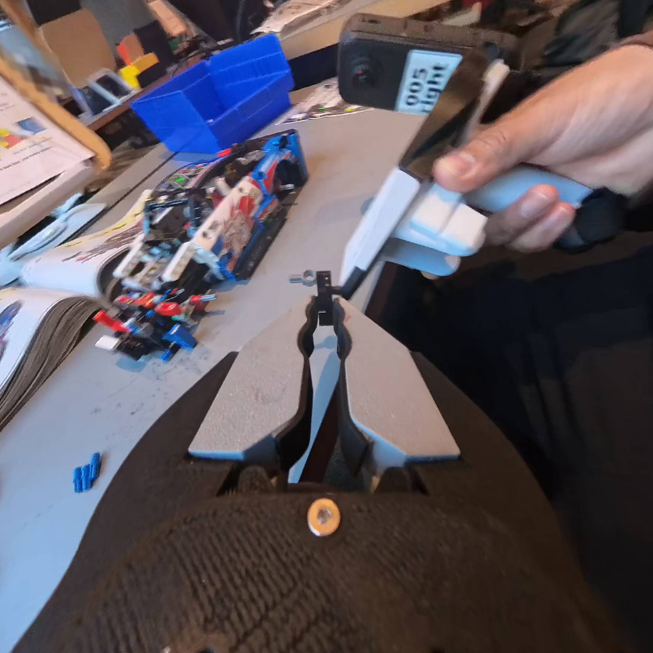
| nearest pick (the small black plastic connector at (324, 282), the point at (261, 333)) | The point at (261, 333) |
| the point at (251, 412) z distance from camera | 2.9 in |
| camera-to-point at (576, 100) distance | 5.0 in |
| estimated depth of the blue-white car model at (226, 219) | 9.7 in |
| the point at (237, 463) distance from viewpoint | 2.5 in |
